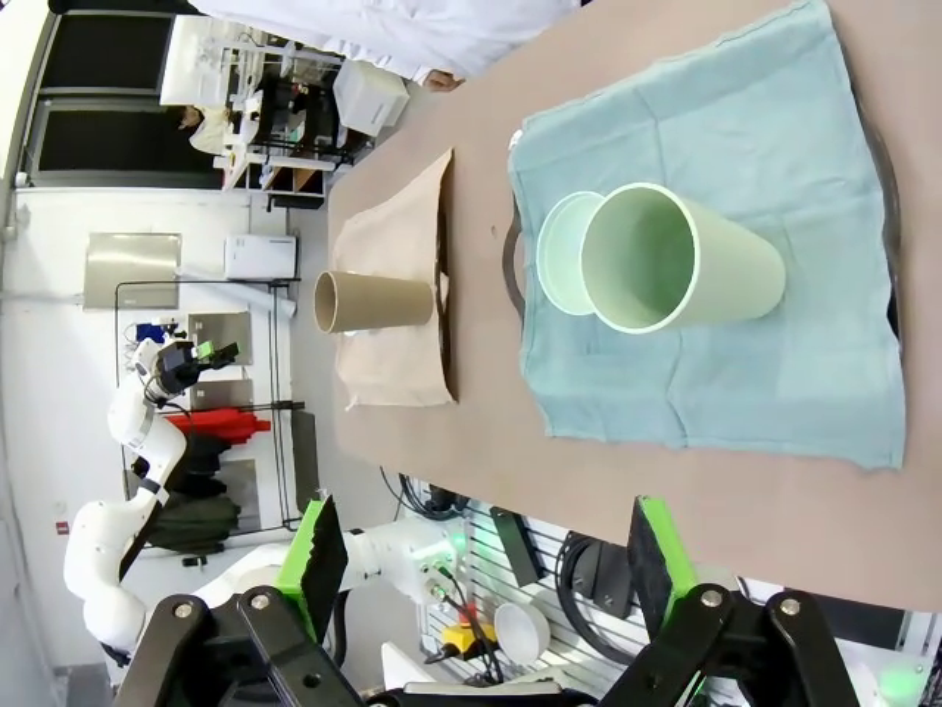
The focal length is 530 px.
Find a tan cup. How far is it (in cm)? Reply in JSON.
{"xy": [351, 302], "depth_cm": 68.5}
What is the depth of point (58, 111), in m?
2.932
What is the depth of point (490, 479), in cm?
69.3
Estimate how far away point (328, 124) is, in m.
2.887
